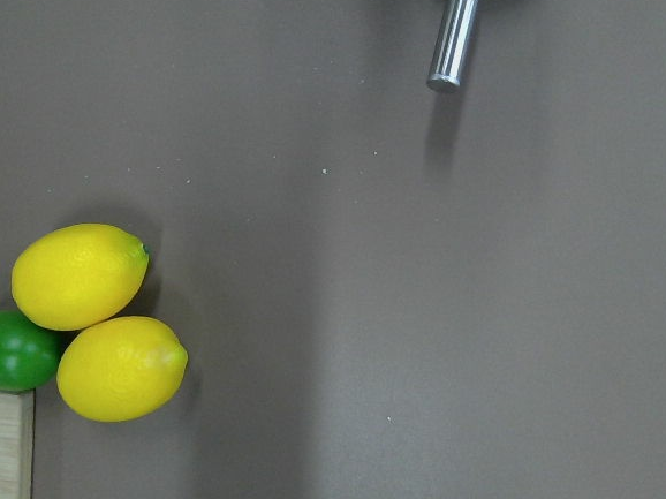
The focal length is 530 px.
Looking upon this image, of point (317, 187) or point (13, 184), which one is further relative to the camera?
point (13, 184)

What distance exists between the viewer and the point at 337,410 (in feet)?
1.227

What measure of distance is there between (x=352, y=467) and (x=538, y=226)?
208 millimetres

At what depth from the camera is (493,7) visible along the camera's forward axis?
349 millimetres

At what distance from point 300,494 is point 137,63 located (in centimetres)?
32.8

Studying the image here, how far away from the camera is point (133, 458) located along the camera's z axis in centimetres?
39.3

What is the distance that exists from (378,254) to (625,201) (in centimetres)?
16.3

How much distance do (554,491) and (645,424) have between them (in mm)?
74

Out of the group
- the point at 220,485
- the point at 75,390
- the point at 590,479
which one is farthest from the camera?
the point at 220,485

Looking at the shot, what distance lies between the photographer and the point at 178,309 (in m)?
0.384

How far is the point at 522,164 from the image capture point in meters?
0.352

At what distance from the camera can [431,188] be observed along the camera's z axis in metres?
0.359

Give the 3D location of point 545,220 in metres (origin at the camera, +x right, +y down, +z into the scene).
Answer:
(0.140, -0.019, 0.352)

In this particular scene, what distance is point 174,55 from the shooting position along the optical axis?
0.377 metres

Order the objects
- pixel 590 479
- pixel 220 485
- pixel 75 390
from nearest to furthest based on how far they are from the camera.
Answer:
pixel 75 390 < pixel 590 479 < pixel 220 485

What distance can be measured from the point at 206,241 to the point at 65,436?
0.600ft

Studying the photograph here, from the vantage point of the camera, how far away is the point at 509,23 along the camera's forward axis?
349 mm

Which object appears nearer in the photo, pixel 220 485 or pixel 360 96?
pixel 360 96

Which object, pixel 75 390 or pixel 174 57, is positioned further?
pixel 174 57

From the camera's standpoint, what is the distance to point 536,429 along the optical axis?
35.9cm

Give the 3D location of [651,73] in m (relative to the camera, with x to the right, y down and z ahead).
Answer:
(0.205, -0.113, 0.340)

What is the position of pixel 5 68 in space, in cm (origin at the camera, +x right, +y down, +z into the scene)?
(-24.4, -13.5, 39.2)

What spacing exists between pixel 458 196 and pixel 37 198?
30.5 cm
